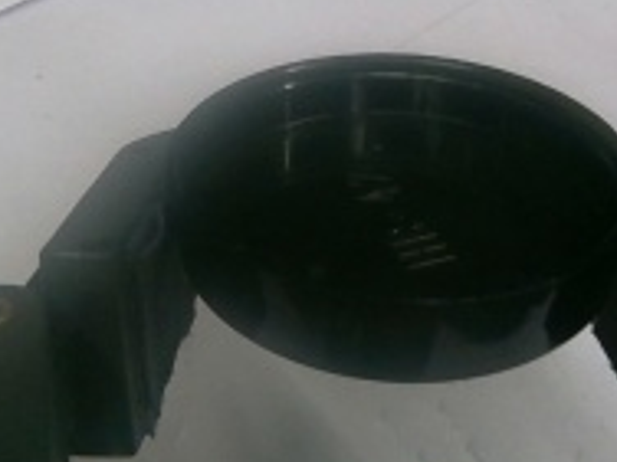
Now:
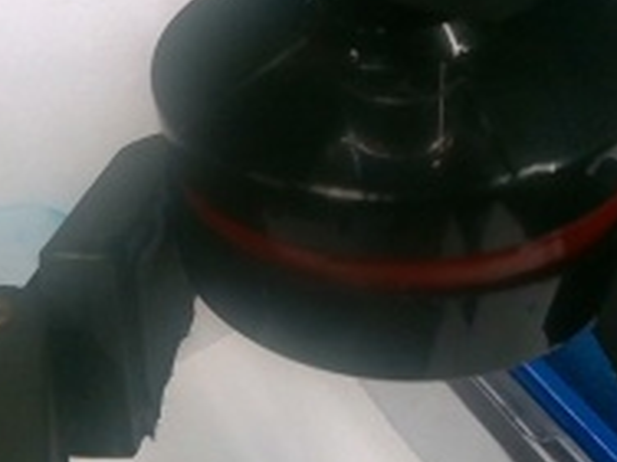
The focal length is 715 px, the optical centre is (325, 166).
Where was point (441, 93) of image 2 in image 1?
moved
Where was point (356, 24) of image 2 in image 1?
out of view
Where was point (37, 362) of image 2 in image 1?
on the gripper
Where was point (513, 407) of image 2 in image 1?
out of view
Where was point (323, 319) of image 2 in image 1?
on the gripper
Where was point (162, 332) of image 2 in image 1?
on the gripper
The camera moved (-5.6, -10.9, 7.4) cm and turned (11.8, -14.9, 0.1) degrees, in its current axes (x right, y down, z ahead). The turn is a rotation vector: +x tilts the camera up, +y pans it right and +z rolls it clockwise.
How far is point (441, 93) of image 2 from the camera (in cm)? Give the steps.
In image 1: it moved, so can't triangulate
Depth by eye ≈ 7.3 cm
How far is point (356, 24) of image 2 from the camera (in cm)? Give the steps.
In image 1: out of view, so can't triangulate
Depth by eye ≈ 7.7 cm
